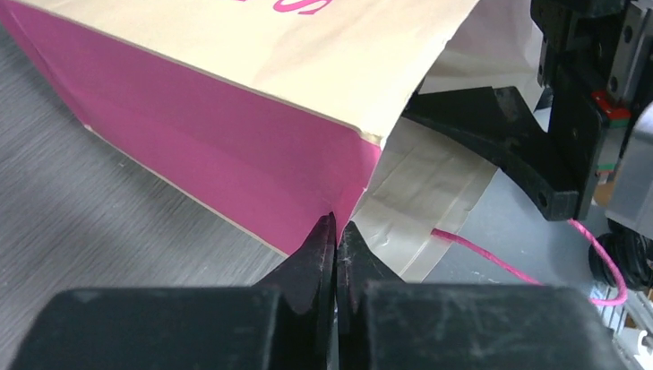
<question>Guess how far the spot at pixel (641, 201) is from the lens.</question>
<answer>10.7 centimetres</answer>
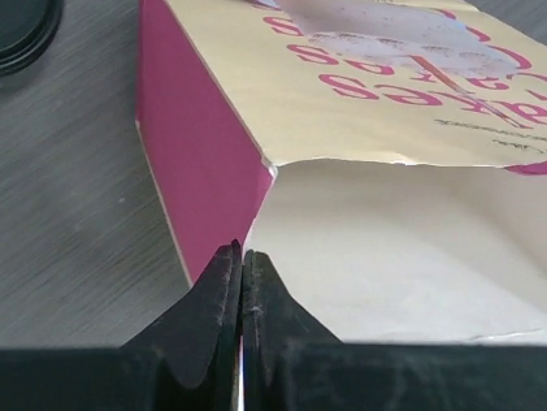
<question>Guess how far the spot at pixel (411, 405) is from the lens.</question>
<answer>3.3 centimetres</answer>
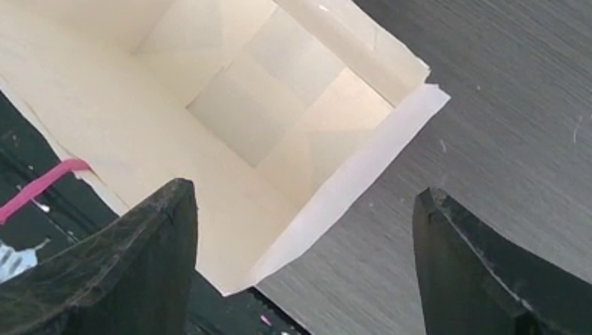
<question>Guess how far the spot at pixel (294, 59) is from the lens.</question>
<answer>50.6 centimetres</answer>
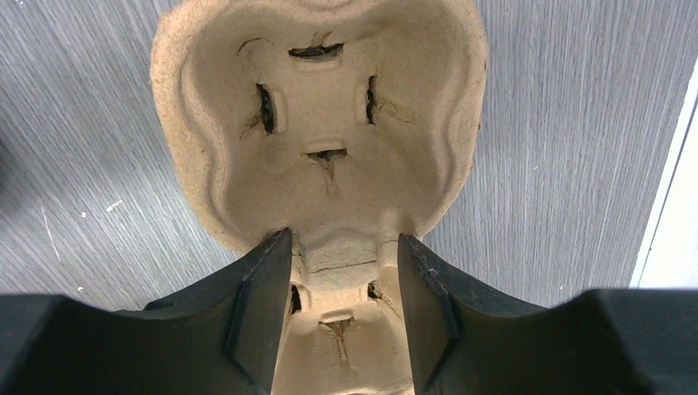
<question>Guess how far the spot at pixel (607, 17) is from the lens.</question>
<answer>20.1 centimetres</answer>
